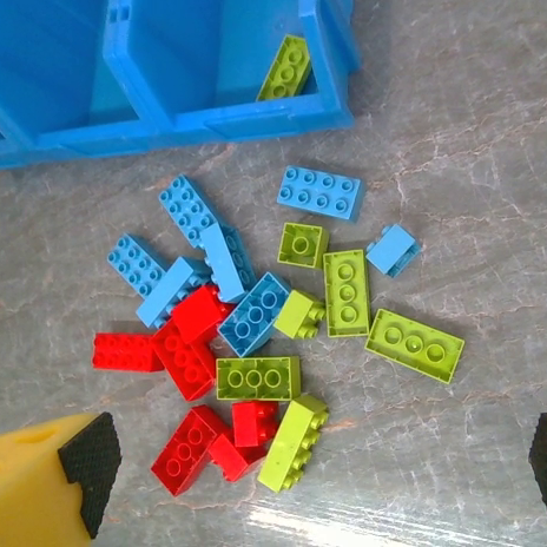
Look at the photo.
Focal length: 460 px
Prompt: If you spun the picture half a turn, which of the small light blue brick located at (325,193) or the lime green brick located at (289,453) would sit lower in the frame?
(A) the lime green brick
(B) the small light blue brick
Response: (B)

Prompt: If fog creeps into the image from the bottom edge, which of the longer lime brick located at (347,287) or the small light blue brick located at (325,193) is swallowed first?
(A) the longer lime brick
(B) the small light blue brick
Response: (A)

